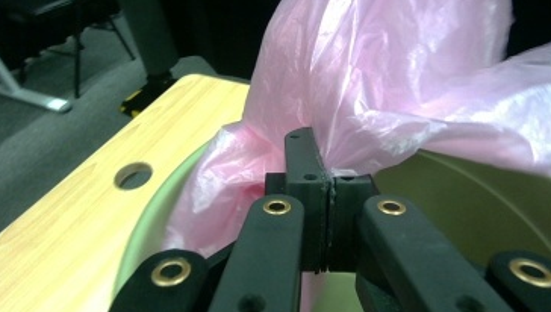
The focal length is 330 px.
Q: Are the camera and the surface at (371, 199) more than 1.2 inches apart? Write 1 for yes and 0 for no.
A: 1
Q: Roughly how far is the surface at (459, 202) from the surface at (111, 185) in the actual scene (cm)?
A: About 40.2 centimetres.
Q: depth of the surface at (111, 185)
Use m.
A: About 0.434 metres.
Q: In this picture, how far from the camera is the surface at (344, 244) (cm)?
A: About 8.8 centimetres.
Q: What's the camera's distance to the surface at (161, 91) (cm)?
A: About 156.7 centimetres.
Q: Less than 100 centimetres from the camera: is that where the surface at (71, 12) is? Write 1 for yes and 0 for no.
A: 0
